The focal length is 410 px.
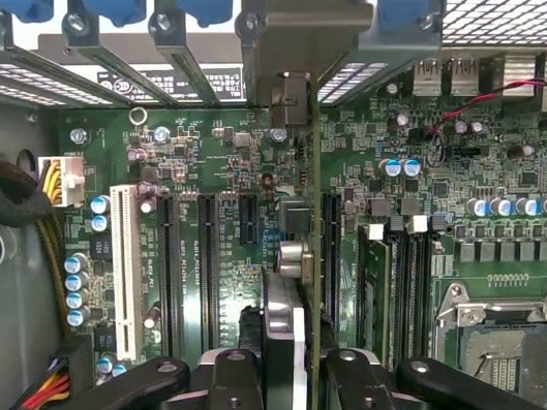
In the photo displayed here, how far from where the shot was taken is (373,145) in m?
0.207

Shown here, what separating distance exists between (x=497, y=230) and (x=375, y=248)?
0.073m

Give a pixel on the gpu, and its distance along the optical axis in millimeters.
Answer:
(285,294), 132 millimeters

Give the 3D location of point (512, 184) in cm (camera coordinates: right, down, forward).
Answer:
(12.3, -1.1, 21.2)

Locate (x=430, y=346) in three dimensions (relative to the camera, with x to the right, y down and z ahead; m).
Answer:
(0.083, 0.075, 0.219)

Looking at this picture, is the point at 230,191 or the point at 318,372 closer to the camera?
the point at 318,372

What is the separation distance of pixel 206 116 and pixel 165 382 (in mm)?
139

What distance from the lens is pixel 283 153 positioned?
0.673ft

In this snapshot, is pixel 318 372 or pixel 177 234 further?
pixel 177 234

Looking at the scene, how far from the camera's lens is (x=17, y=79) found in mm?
124

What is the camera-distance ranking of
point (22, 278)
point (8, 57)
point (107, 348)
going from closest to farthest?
point (8, 57) → point (22, 278) → point (107, 348)

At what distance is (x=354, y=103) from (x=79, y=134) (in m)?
0.138

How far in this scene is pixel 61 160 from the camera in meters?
0.177

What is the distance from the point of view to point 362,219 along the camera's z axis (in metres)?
0.211

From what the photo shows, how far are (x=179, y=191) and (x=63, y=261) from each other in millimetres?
70

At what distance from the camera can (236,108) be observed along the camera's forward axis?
0.201 meters

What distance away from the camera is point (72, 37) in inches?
3.64

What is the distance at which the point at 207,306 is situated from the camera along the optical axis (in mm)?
210
